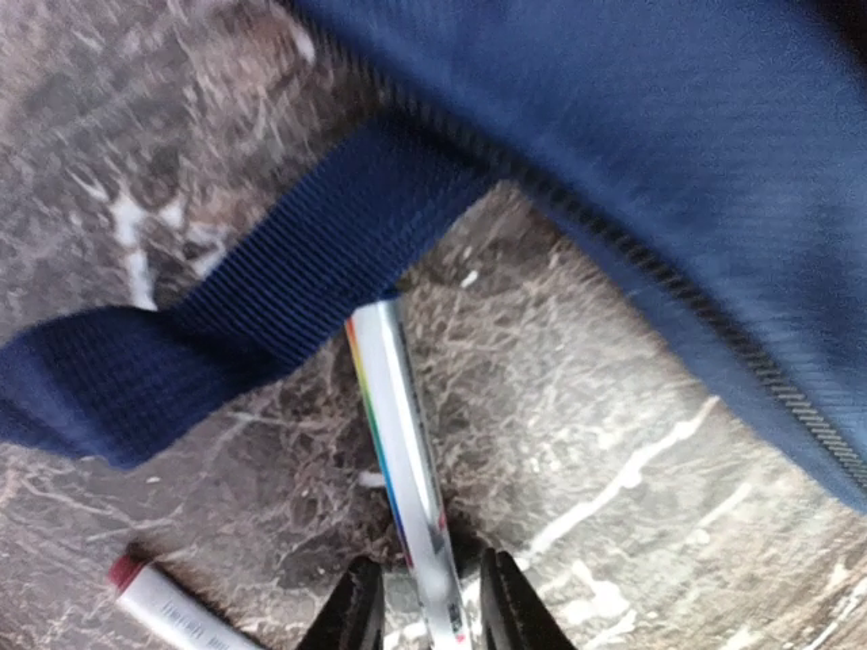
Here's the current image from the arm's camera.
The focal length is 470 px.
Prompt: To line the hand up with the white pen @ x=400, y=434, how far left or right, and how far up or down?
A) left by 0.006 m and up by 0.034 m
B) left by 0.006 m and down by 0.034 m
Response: A

